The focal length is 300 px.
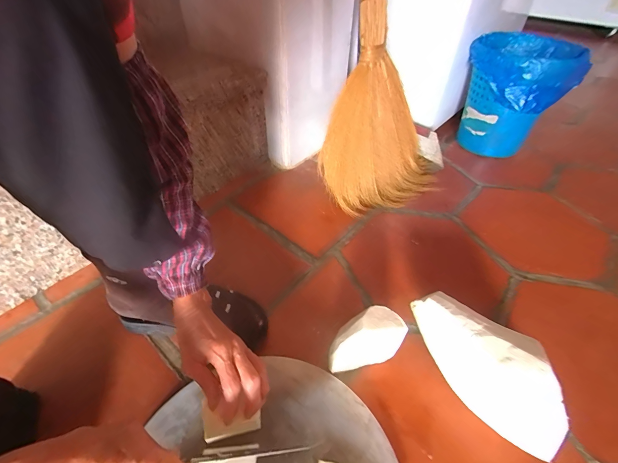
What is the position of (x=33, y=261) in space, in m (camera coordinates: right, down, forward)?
(-0.424, 0.046, 0.462)

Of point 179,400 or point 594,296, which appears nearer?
point 179,400

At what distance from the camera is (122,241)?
0.234m

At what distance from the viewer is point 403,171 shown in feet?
2.289

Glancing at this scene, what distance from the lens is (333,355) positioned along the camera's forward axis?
39.6 centimetres

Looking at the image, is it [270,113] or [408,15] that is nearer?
[270,113]

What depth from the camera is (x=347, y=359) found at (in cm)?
39.6

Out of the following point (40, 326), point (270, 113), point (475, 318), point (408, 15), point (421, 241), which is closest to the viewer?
point (475, 318)

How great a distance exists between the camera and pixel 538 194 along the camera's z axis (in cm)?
66.7

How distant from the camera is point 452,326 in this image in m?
0.372

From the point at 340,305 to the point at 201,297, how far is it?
8.47 inches

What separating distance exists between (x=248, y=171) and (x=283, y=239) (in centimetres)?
22.4

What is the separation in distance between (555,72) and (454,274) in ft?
1.513

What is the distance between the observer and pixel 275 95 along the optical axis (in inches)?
24.76

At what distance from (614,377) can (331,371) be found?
0.389 meters

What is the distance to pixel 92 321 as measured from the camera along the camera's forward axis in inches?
19.00

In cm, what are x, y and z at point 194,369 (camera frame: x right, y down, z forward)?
(-13.3, 16.0, 34.8)

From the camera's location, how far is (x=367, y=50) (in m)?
0.551

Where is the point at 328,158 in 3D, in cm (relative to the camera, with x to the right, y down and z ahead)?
(3.9, -14.9, 61.2)

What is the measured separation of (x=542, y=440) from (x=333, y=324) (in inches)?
10.30

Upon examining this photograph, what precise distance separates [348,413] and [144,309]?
0.956 ft

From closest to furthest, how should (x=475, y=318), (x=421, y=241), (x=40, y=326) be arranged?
(x=475, y=318)
(x=40, y=326)
(x=421, y=241)

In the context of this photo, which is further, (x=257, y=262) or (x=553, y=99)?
(x=553, y=99)
